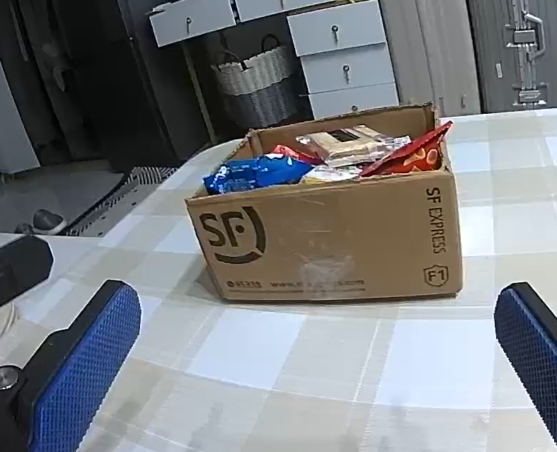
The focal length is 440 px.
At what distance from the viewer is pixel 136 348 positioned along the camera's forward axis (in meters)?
0.381

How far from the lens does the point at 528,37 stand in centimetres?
124.9

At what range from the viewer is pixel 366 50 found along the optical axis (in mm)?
1546

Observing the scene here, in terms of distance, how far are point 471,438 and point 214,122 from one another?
2.173 m

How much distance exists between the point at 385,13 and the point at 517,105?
61.3 cm

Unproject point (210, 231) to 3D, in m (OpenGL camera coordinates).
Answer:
(-0.057, -0.005, -0.364)

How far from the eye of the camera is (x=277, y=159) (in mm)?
382

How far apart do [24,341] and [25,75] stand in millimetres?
2721

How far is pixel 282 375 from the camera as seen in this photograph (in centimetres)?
31.4

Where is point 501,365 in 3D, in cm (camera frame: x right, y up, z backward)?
(14.7, -9.9, -25.8)

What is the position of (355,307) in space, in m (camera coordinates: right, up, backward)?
(0.063, -0.068, -0.353)

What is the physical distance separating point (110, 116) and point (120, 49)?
446mm

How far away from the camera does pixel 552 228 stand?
0.347 meters

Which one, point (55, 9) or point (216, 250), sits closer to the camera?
point (216, 250)

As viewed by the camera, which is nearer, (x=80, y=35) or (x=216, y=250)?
(x=216, y=250)

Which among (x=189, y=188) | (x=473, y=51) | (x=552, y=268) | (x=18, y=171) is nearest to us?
(x=552, y=268)

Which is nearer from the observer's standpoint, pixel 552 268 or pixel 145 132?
pixel 552 268

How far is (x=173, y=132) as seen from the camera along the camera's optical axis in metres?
2.154

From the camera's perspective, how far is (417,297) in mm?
339

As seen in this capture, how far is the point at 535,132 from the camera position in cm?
50.8

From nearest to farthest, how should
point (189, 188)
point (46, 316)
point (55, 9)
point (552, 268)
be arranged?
point (552, 268) → point (46, 316) → point (189, 188) → point (55, 9)

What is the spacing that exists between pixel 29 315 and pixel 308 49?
1.487 metres

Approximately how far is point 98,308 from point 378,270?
262 mm
